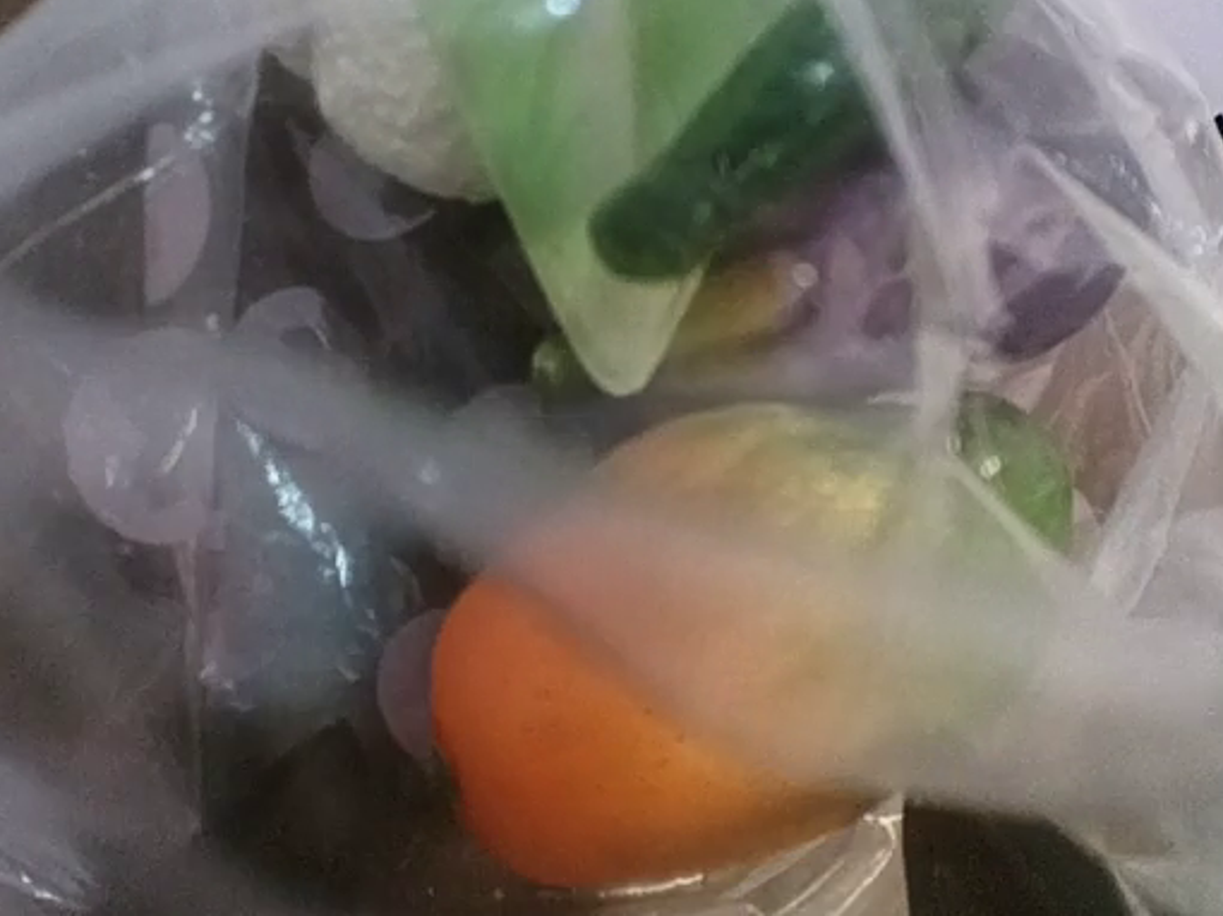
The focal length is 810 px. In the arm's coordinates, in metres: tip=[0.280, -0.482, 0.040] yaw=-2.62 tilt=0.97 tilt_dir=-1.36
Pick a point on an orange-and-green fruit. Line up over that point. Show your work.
Orange-and-green fruit: pixel (586, 785)
Going straight down, the gripper lands at: (633, 782)
Gap right in the image: about -0.007 m
Gap up in the image: about 0.000 m
Image right, in the arm's axes = (cos(yaw), sin(yaw)) = (cos(-2.62), sin(-2.62)) = (-0.867, -0.498)
Image up, in the arm's axes = (-sin(yaw), cos(yaw)) = (0.498, -0.867)
Move = gap right * image right + gap up * image up = -0.007 * (-0.867, -0.498) + 0.000 * (0.498, -0.867) = (0.006, 0.003) m
Goal = tip + move = (0.280, -0.482) + (0.006, 0.003) = (0.286, -0.479) m
Length of the move = sqrt(0.006^2 + 0.003^2) = 0.007 m
Lined up already (within 0.02 m)? 0.007 < 0.02, so yes
